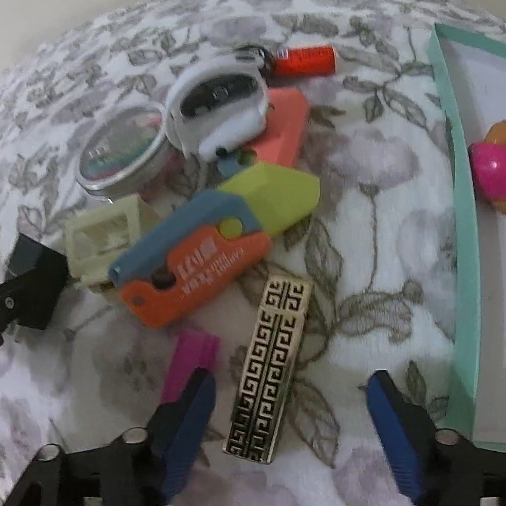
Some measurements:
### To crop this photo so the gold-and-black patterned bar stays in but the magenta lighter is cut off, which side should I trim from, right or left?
left

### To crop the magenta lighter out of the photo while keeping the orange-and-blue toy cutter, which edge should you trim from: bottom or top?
bottom

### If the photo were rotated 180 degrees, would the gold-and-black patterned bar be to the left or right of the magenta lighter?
left

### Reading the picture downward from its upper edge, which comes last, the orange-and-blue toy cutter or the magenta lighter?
the magenta lighter

